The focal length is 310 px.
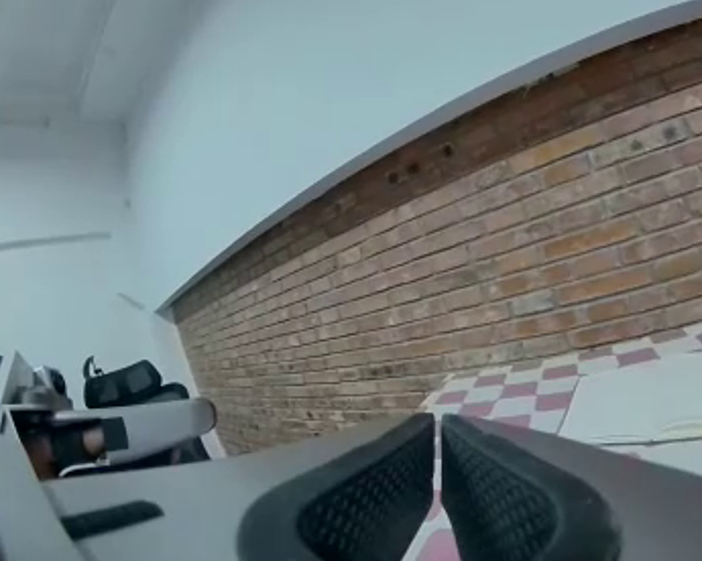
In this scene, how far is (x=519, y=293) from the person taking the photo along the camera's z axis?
693 millimetres

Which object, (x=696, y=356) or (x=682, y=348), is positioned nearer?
(x=696, y=356)

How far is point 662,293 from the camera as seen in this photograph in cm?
45.9

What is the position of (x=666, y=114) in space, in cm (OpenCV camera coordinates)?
(65.7, -36.4, 38.2)

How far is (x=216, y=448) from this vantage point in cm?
236.4

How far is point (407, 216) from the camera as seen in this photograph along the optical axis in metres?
0.877

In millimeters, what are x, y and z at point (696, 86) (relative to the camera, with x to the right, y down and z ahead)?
(714, -428, 315)

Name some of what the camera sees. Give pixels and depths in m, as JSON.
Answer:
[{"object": "notebook", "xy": [662, 399], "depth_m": 0.306}]

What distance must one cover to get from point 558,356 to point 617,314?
0.184m

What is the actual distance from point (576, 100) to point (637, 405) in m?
0.665

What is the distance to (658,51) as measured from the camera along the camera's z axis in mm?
353

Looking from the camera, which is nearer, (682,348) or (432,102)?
(682,348)

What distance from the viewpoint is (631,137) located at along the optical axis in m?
0.448

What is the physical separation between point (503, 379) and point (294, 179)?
2.798 ft

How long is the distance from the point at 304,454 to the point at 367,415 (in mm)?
1161

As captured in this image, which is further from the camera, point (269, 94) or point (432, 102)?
point (269, 94)

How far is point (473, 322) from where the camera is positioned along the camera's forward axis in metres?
0.795

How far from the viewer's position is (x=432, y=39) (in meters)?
0.598
